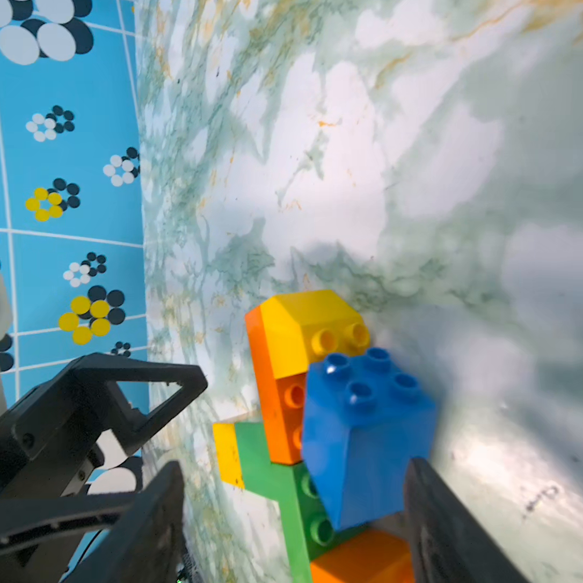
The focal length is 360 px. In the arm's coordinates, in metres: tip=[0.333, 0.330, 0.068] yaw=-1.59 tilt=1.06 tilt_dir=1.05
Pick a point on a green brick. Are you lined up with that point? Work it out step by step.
Green brick: at (279, 482)
Going straight down, the gripper lands at: (338, 461)
Error right in the image ≈ -0.044 m
Error up in the image ≈ -0.031 m
Image right, in the arm's axes = (cos(yaw), sin(yaw)) = (cos(-1.59), sin(-1.59)) = (-0.019, -1.000)
Image up, in the arm's axes = (-sin(yaw), cos(yaw)) = (1.000, -0.019)
Move = error right × image right + error up × image up = -0.044 × (-0.019, -1.000) + (-0.031) × (1.000, -0.019) = (-0.030, 0.045) m
Target = tip + move = (0.333, 0.330) + (-0.030, 0.045) = (0.303, 0.375) m
Distance to move = √((-0.030)² + 0.045²) = 0.054 m
Lined up (within 0.02 m)? 0.054 ≥ 0.02, so no
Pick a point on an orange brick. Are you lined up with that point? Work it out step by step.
Orange brick: at (283, 395)
Going straight down, the gripper lands at: (338, 461)
Error right in the image ≈ -0.043 m
Error up in the image ≈ 0.003 m
Image right, in the arm's axes = (cos(yaw), sin(yaw)) = (cos(-1.59), sin(-1.59)) = (-0.019, -1.000)
Image up, in the arm's axes = (-sin(yaw), cos(yaw)) = (1.000, -0.019)
Move = error right × image right + error up × image up = -0.043 × (-0.019, -1.000) + 0.003 × (1.000, -0.019) = (0.004, 0.043) m
Target = tip + move = (0.333, 0.330) + (0.004, 0.043) = (0.337, 0.373) m
Distance to move = √(0.004² + 0.043²) = 0.043 m
Lined up (within 0.02 m)? 0.043 ≥ 0.02, so no
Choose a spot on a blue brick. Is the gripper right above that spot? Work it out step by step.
Blue brick: at (369, 413)
Going straight down, the gripper lands at: (338, 461)
Error right in the image ≈ 0.006 m
Error up in the image ≈ 0.013 m
Image right, in the arm's axes = (cos(yaw), sin(yaw)) = (cos(-1.59), sin(-1.59)) = (-0.019, -1.000)
Image up, in the arm's axes = (-sin(yaw), cos(yaw)) = (1.000, -0.019)
Move = error right × image right + error up × image up = 0.006 × (-0.019, -1.000) + 0.013 × (1.000, -0.019) = (0.013, -0.006) m
Target = tip + move = (0.333, 0.330) + (0.013, -0.006) = (0.346, 0.324) m
Distance to move = √(0.013² + (-0.006)²) = 0.014 m
Lined up (within 0.02 m)? 0.014 < 0.02, so yes
